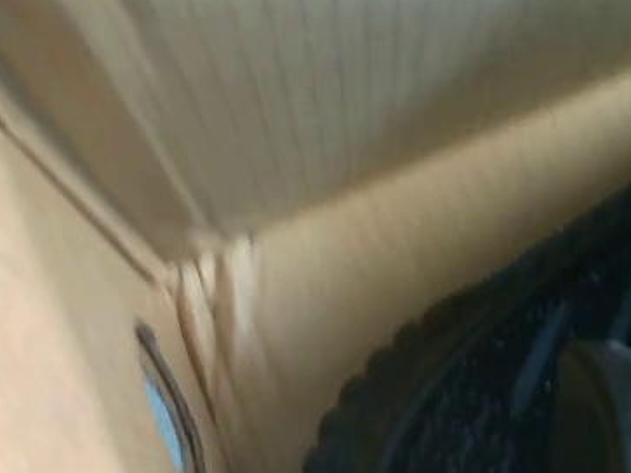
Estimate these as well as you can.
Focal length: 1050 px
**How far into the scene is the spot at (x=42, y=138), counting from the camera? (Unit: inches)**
~5.0 in

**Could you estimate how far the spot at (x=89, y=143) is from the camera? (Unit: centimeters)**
~13.5 cm

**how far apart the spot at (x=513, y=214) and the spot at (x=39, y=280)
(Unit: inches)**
~5.3 in

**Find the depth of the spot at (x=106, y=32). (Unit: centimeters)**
~11.1 cm

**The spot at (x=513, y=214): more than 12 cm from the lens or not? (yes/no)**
yes

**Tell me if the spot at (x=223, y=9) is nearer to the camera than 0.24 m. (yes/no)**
yes

